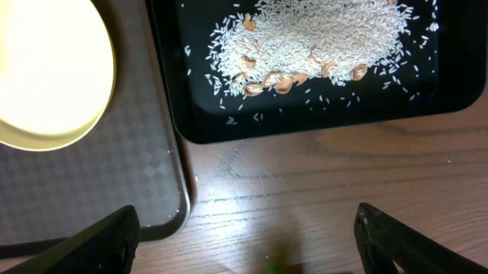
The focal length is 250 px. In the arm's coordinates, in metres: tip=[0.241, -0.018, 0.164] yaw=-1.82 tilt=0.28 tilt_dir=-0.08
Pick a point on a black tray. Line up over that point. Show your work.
Black tray: at (450, 88)
Spot straight below the gripper: (250, 142)
Gap right in the picture ≈ 0.198 m
Gap up in the picture ≈ 0.061 m
Picture right, in the arm's axes = (cos(yaw), sin(yaw)) = (cos(-1.82), sin(-1.82)) = (-0.247, -0.969)
Picture up, in the arm's axes = (-sin(yaw), cos(yaw)) = (0.969, -0.247)
Move = gap right × picture right + gap up × picture up = 0.198 × (-0.247, -0.969) + 0.061 × (0.969, -0.247) = (0.010, -0.207) m
Goal = tip + move = (0.241, -0.018) + (0.010, -0.207) = (0.251, -0.225) m
Distance to move = √(0.010² + (-0.207)²) = 0.207 m
Lined up before the move (within 0.02 m)? 0.207 ≥ 0.02, so no
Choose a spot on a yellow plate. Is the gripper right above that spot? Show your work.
Yellow plate: at (56, 49)
Spot straight below the gripper: (250, 142)
Gap right in the picture ≈ -0.207 m
Gap up in the picture ≈ 0.098 m
Picture right, in the arm's axes = (cos(yaw), sin(yaw)) = (cos(-1.82), sin(-1.82)) = (-0.247, -0.969)
Picture up, in the arm's axes = (-sin(yaw), cos(yaw)) = (0.969, -0.247)
Move = gap right × picture right + gap up × picture up = -0.207 × (-0.247, -0.969) + 0.098 × (0.969, -0.247) = (0.146, 0.176) m
Goal = tip + move = (0.241, -0.018) + (0.146, 0.176) = (0.387, 0.158) m
Distance to move = √(0.146² + 0.176²) = 0.229 m
Lined up (within 0.02 m)? 0.229 ≥ 0.02, so no
